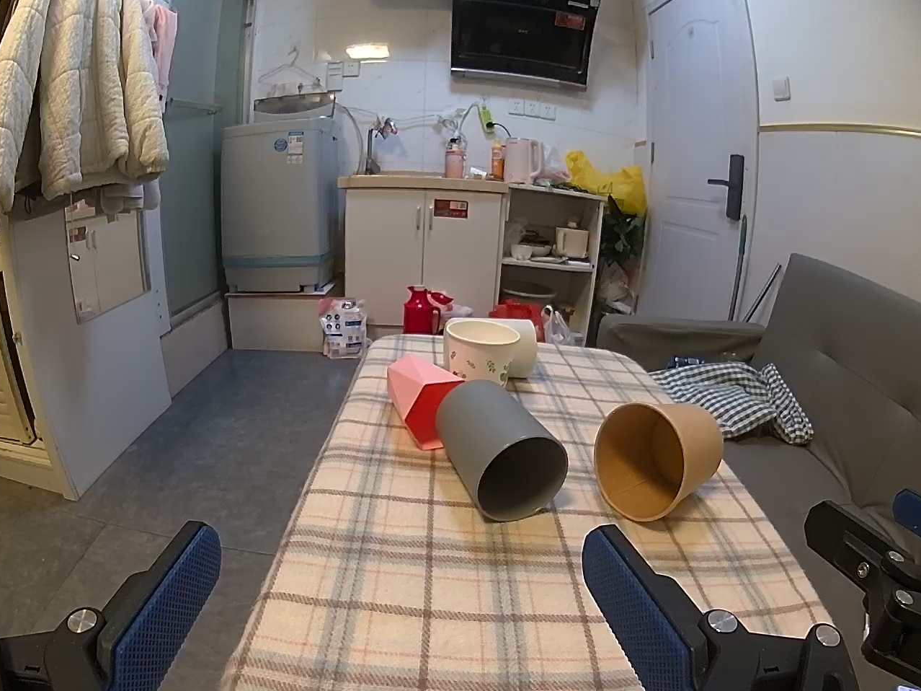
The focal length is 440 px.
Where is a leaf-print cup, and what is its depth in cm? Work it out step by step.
Pixel: (478, 348)
Edge pixels: (445, 345), (513, 355)
Apparent size = sqrt((513 - 445)^2 + (355 - 345)^2) = 69 px
True size ≈ 6.6 cm
Depth = focal length * true size / apparent size = 440 * 6.6 / 69 = 42.1 cm
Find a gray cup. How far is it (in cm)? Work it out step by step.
Pixel: (510, 465)
Edge pixels: (443, 400), (547, 503)
Apparent size = sqrt((547 - 443)^2 + (503 - 400)^2) = 146 px
True size ≈ 11.2 cm
Depth = focal length * true size / apparent size = 440 * 11.2 / 146 = 33.8 cm
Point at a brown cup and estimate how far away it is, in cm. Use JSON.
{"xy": [654, 455], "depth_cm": 34.8}
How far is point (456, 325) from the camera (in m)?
0.48
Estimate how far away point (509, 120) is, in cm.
193.3
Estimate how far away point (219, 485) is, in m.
1.12
